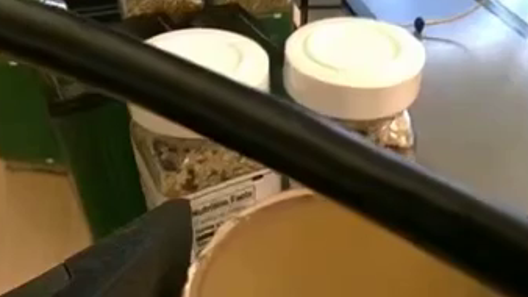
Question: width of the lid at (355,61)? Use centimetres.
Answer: about 4.0 centimetres

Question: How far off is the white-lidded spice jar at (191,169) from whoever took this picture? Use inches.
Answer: about 5.9 inches

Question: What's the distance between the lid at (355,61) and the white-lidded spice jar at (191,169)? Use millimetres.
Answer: about 60 millimetres

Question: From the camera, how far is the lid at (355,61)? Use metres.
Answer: about 0.156 metres

